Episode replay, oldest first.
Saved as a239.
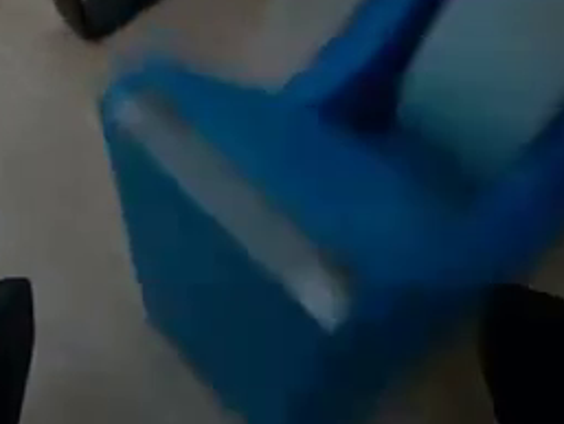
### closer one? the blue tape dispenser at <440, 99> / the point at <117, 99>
the point at <117, 99>

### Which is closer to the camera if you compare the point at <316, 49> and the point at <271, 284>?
the point at <271, 284>

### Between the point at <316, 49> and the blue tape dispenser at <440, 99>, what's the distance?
0.069 metres

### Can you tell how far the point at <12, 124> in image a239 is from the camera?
0.150 metres

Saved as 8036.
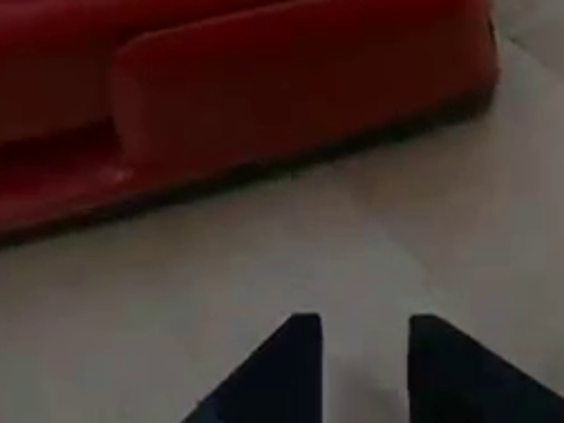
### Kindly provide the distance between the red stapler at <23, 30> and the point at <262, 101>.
0.039 metres

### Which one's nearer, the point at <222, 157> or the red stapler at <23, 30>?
the red stapler at <23, 30>

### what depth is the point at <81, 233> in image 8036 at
0.151 metres

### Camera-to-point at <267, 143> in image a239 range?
0.080 metres

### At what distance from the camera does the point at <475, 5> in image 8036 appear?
0.114 metres

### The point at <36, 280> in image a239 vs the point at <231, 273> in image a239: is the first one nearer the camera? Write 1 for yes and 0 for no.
0

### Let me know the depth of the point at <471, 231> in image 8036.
0.132 metres

